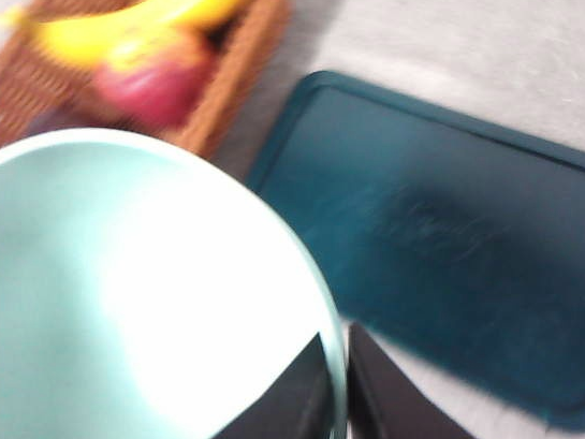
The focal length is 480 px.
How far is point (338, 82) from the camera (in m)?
0.359
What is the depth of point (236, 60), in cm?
31.5
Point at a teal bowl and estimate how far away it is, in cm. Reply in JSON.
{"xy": [145, 276], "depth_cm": 16.2}
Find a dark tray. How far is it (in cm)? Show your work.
Location: (508, 252)
Opposite edges: (411, 348), (496, 125)
Size in pixels = √((496 - 411)² + (348 - 125)²) = 239 px
True size ≈ 15.6 cm
Distance = focal length × true size / size in pixels = 480 × 15.6 / 239 = 31.3 cm
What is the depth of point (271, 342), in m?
0.147
